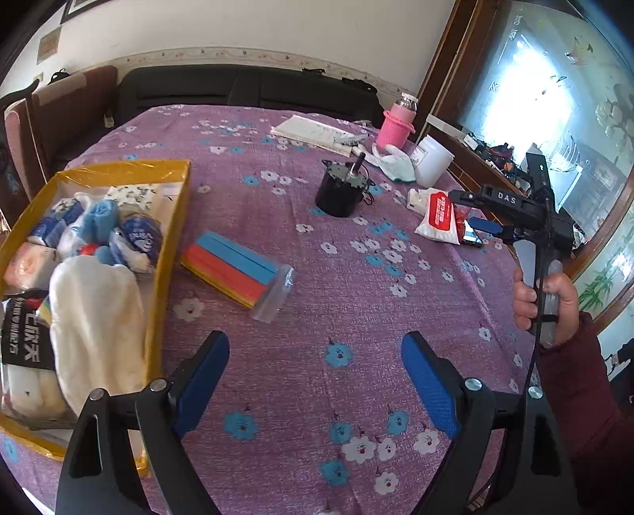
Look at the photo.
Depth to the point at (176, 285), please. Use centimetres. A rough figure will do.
about 19 centimetres
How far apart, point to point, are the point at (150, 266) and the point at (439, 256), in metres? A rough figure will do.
about 0.36 metres
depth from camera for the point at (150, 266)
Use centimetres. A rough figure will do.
about 16 centimetres
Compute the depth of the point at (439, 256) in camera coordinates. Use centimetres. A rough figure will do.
about 33 centimetres
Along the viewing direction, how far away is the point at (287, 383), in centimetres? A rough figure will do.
about 16 centimetres
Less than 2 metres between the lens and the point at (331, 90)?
yes
